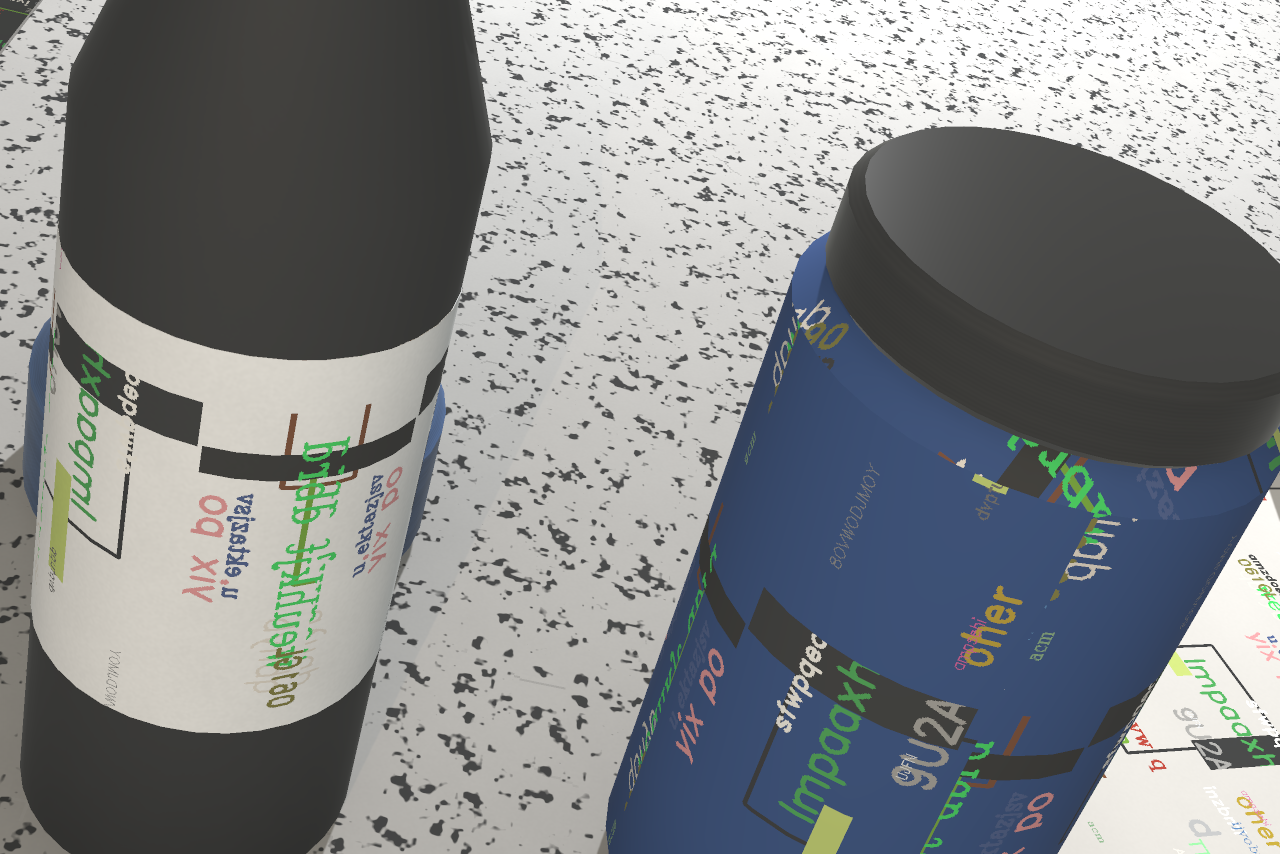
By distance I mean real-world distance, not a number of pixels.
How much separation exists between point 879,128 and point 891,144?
375 mm

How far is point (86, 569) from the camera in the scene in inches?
10.86

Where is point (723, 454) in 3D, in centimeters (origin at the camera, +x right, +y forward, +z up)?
(2.1, 45.8, -0.7)

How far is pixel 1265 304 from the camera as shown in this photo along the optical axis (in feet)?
0.869

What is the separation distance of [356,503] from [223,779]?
0.194 feet

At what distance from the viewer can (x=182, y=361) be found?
247 mm

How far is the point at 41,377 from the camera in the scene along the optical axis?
36.2 centimetres

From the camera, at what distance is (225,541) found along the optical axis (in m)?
0.266

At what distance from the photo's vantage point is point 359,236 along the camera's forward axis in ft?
0.785

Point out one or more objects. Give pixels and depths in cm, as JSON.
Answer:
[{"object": "jar", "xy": [961, 509], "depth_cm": 25.0}]

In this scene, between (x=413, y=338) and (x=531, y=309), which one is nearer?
(x=413, y=338)

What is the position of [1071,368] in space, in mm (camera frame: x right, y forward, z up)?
(57, 238, 8)

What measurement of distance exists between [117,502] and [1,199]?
23.3 cm

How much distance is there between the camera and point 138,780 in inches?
11.66

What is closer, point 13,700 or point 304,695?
point 304,695

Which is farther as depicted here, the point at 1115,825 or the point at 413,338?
the point at 1115,825

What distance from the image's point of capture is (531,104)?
1.935 ft

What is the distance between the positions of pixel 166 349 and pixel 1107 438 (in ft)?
0.424
